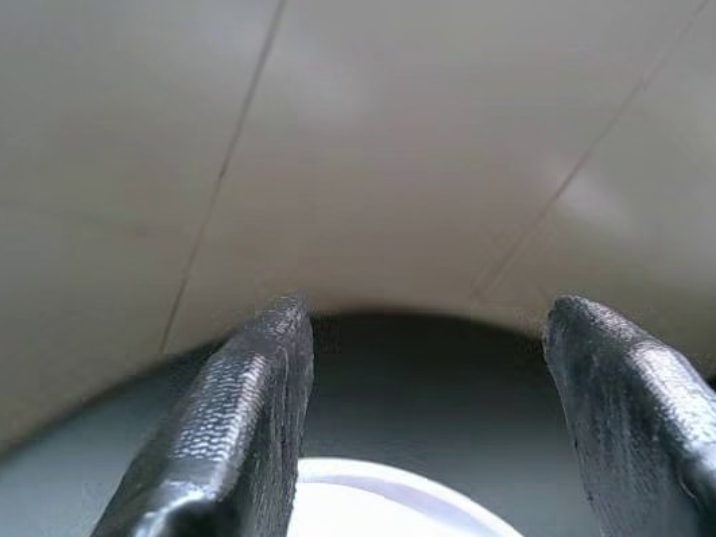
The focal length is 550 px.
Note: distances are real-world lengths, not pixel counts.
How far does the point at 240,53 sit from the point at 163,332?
0.170m

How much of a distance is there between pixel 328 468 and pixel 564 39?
8.66 inches

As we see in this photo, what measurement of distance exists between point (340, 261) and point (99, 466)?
16.5cm

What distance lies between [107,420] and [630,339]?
0.620ft

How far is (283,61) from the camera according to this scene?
0.763 ft

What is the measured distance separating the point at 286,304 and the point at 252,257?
0.206 metres

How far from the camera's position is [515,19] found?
0.244 meters

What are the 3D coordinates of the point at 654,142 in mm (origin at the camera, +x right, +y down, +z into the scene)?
(175, -74, 314)

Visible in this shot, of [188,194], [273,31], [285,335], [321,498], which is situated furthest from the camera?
[188,194]

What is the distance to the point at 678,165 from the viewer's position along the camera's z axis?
33.1cm

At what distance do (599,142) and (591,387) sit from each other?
262 mm

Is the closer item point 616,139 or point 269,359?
point 269,359

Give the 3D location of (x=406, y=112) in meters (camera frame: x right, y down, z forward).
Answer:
(0.023, -0.074, 0.262)

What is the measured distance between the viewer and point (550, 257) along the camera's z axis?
35.8 centimetres

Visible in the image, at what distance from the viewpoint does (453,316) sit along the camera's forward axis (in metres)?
0.367

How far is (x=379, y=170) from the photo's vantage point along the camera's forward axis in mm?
281

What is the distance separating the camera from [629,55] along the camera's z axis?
272mm

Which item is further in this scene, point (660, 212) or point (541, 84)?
point (660, 212)

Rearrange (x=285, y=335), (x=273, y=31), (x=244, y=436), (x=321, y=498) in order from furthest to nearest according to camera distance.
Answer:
1. (x=273, y=31)
2. (x=321, y=498)
3. (x=285, y=335)
4. (x=244, y=436)

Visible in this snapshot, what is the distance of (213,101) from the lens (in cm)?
23.8

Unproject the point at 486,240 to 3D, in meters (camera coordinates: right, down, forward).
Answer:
(0.079, -0.017, 0.333)

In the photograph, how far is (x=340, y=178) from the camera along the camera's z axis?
0.914 feet

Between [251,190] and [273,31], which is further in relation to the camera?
[251,190]
